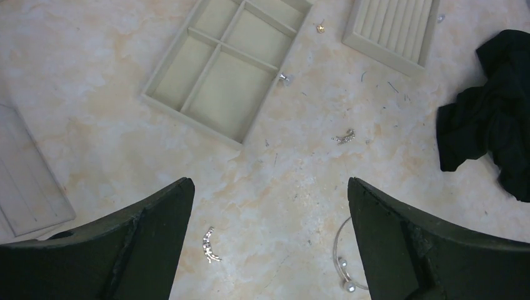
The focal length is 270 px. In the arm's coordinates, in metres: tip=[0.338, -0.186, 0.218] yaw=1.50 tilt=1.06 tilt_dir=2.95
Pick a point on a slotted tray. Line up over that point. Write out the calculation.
Slotted tray: pixel (394, 28)
Spot straight below the gripper: (233, 192)
Offset right in the image ≈ 0.241 m
Offset up in the image ≈ 0.256 m
Image right, in the arm's axes = (cos(yaw), sin(yaw)) = (cos(1.50), sin(1.50)) = (0.071, 0.997)
Image up, in the arm's axes = (-sin(yaw), cos(yaw)) = (-0.997, 0.071)
Move = offset right × image right + offset up × image up = 0.241 × (0.071, 0.997) + 0.256 × (-0.997, 0.071) = (-0.238, 0.258) m
Goal = tip + move = (0.338, -0.186) + (-0.238, 0.258) = (0.100, 0.072) m
Distance to move = √((-0.238)² + 0.258²) = 0.351 m
Lined up to begin with (within 0.02 m)? 0.351 ≥ 0.02, so no
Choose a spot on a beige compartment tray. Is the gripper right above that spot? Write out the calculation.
Beige compartment tray: pixel (225, 62)
Spot straight below the gripper: (233, 192)
Offset right in the image ≈ -0.017 m
Offset up in the image ≈ 0.171 m
Image right, in the arm's axes = (cos(yaw), sin(yaw)) = (cos(1.50), sin(1.50)) = (0.071, 0.997)
Image up, in the arm's axes = (-sin(yaw), cos(yaw)) = (-0.997, 0.071)
Move = offset right × image right + offset up × image up = -0.017 × (0.071, 0.997) + 0.171 × (-0.997, 0.071) = (-0.172, -0.005) m
Goal = tip + move = (0.338, -0.186) + (-0.172, -0.005) = (0.166, -0.191) m
Distance to move = √((-0.172)² + (-0.005)²) = 0.172 m
Lined up (within 0.02 m)? 0.172 ≥ 0.02, so no
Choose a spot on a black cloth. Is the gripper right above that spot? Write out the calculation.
Black cloth: pixel (494, 131)
Spot straight below the gripper: (233, 192)
Offset right in the image ≈ 0.386 m
Offset up in the image ≈ 0.094 m
Image right, in the arm's axes = (cos(yaw), sin(yaw)) = (cos(1.50), sin(1.50)) = (0.071, 0.997)
Image up, in the arm's axes = (-sin(yaw), cos(yaw)) = (-0.997, 0.071)
Move = offset right × image right + offset up × image up = 0.386 × (0.071, 0.997) + 0.094 × (-0.997, 0.071) = (-0.066, 0.392) m
Goal = tip + move = (0.338, -0.186) + (-0.066, 0.392) = (0.272, 0.206) m
Distance to move = √((-0.066)² + 0.392²) = 0.398 m
Lined up (within 0.02 m)? 0.398 ≥ 0.02, so no
